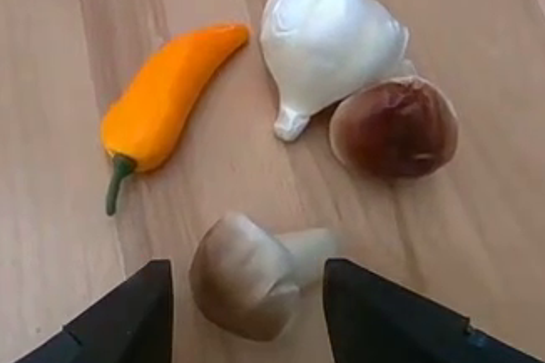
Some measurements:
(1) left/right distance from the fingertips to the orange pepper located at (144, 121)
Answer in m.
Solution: About 0.023 metres left.
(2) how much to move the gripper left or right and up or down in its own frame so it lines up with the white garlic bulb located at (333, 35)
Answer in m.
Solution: The in-plane displacement from the gripper axis to the white garlic bulb located at (333, 35) amounts to 0.020 metres right and 0.049 metres up.
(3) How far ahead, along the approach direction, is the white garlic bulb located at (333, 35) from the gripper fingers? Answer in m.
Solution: Around 0.028 metres to go.
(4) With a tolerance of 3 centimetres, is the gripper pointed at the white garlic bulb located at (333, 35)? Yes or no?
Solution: No
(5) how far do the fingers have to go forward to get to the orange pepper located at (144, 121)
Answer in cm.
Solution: 2.9 centimetres or so.
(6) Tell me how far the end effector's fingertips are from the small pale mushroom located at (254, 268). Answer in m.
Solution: Around 0.006 metres to the small pale mushroom located at (254, 268).
